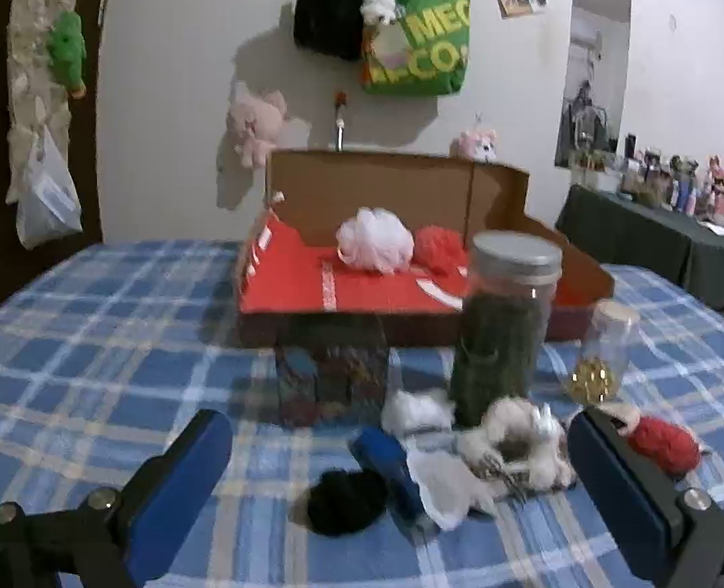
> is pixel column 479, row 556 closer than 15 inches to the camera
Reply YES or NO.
YES
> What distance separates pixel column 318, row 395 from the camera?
About 9.8 inches
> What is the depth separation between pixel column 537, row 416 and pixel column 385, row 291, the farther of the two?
About 9.3 inches
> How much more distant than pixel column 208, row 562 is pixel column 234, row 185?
About 47.8 inches
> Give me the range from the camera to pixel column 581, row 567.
About 6.1 inches
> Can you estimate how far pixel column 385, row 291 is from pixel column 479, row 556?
About 12.3 inches
